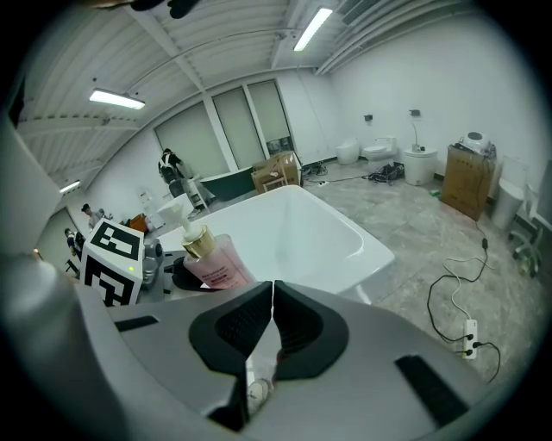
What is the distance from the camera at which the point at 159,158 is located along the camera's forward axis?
278.7 cm

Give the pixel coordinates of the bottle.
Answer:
(216, 262)

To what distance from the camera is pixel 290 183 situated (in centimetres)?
223.4

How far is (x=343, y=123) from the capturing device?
3024 mm

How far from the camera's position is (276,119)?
299.0 centimetres

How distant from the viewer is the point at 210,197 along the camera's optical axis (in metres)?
3.51

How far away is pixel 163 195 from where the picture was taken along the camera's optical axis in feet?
9.87

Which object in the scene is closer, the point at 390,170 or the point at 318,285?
the point at 318,285

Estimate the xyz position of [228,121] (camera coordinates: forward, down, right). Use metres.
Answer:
(2.832, -2.471, -1.190)

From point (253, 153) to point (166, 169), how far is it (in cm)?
217.5

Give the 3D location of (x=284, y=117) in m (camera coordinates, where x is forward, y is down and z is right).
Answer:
(2.994, -2.673, 0.240)

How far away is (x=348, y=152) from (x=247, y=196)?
8.724 feet

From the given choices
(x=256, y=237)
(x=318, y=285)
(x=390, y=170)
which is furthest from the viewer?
(x=390, y=170)

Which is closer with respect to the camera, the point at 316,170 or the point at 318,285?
the point at 318,285

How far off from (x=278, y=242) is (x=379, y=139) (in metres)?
2.89

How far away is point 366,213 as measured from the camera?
4.106 ft

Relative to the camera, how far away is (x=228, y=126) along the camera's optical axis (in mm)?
2878

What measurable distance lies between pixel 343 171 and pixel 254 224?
8.238ft
